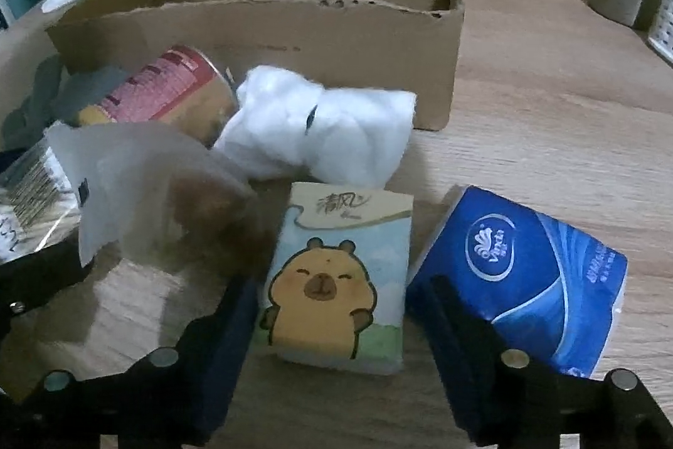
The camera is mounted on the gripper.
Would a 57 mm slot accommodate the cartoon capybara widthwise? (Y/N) Y
